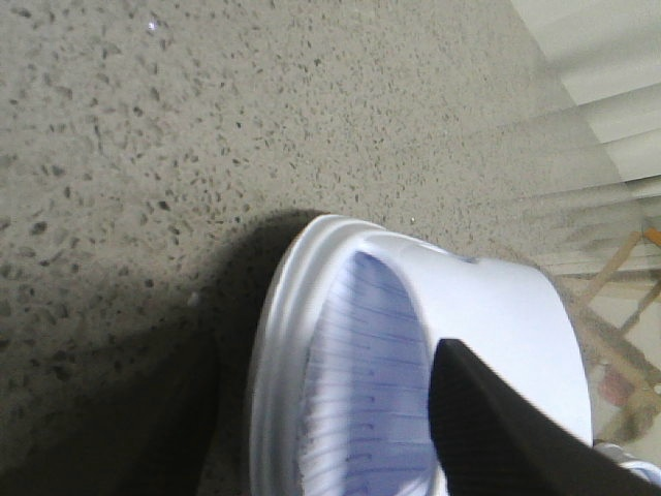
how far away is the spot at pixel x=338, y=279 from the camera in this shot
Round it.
6 inches
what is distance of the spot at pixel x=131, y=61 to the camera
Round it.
5 inches
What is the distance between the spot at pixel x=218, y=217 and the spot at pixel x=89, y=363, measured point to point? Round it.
2 inches
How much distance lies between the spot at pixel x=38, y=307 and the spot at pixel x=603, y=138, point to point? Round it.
28 inches
